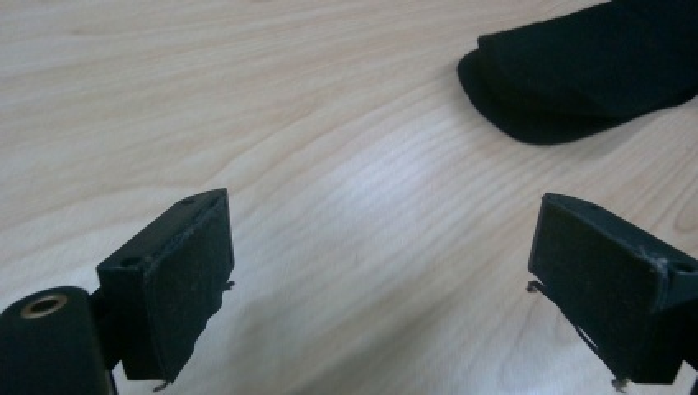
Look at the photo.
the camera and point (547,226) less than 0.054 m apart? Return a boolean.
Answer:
false
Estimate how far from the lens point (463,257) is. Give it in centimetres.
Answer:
Its depth is about 13.9 cm.
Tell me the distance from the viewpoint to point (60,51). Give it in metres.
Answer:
About 0.166 m from the camera.
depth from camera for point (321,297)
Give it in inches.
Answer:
That's 4.9 in.
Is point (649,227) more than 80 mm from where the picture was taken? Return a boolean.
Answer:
true
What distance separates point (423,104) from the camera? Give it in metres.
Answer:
Maybe 0.181 m.
